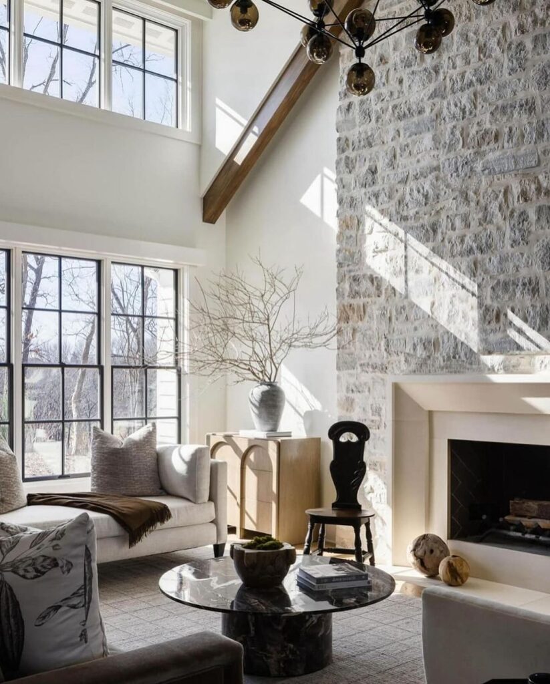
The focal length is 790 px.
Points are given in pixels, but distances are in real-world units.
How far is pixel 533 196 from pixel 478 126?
624 millimetres

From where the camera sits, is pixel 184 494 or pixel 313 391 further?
pixel 313 391

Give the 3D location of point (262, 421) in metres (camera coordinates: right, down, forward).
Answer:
(-0.10, 0.62, 6.11)

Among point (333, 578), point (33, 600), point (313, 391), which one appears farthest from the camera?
point (313, 391)

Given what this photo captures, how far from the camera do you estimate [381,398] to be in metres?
5.50

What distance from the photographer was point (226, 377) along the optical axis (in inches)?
280

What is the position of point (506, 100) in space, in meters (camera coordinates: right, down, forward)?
(1.42, -1.48, 4.81)

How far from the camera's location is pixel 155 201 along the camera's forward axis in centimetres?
669

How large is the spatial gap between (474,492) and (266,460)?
1.56 metres

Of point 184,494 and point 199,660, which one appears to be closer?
point 199,660

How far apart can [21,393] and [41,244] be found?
113cm

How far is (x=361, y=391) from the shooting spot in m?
5.64

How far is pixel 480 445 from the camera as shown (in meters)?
5.30

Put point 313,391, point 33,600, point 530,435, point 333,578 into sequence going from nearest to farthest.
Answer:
point 33,600, point 333,578, point 530,435, point 313,391

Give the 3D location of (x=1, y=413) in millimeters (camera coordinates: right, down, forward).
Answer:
(-2024, 531, 5801)

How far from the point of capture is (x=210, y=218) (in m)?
7.05

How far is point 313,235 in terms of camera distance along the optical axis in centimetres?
636

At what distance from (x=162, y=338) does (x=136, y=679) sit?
16.6 feet

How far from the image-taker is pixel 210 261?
7090mm

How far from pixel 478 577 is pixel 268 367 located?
2485 mm

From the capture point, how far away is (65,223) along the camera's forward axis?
6.07 metres

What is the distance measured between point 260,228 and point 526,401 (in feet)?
9.98

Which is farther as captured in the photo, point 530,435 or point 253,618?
point 530,435
